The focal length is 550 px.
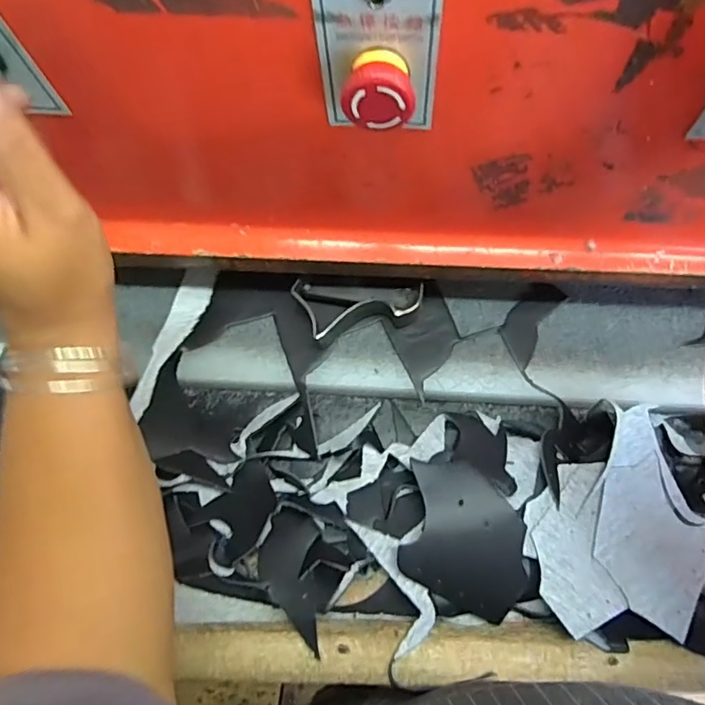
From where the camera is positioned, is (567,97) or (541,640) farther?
(541,640)

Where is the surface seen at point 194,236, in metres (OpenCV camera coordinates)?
(-0.125, -0.092, 0.454)

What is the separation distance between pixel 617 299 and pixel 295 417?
0.317m

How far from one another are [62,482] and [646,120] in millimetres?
371

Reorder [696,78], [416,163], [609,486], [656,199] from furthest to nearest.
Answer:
[416,163]
[609,486]
[656,199]
[696,78]

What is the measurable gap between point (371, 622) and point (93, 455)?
0.250 meters

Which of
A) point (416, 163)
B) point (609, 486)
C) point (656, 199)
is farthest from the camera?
point (416, 163)

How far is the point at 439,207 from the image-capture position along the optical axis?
0.524m

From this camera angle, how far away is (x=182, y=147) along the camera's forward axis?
1.732 ft

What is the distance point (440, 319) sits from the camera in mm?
503

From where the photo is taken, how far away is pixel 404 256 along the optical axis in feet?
1.468

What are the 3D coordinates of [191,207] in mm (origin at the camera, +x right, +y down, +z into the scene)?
(-149, -134, 531)

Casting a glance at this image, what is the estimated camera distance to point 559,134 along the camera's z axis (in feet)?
1.085

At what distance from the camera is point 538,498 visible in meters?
0.447

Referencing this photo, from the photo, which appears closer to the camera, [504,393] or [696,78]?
[696,78]

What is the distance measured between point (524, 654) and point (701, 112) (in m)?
0.380

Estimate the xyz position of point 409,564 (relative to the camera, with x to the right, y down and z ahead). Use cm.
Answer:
(4.6, 16.8, 42.5)

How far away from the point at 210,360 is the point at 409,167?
25.8cm

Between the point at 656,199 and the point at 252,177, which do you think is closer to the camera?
the point at 656,199

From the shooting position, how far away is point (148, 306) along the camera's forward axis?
52.9 centimetres

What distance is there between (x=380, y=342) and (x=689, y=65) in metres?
0.299

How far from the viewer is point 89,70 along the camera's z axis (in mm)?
479

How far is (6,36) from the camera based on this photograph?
0.983 feet
